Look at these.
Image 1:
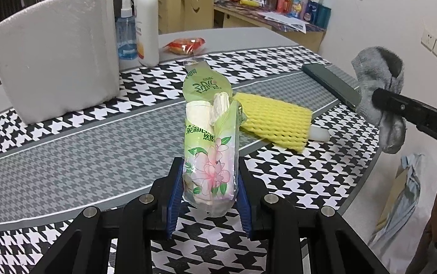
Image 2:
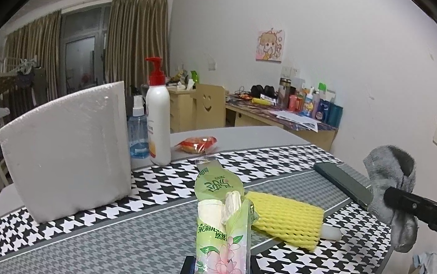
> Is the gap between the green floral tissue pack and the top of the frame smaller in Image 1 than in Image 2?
yes
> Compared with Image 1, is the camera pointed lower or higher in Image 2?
higher
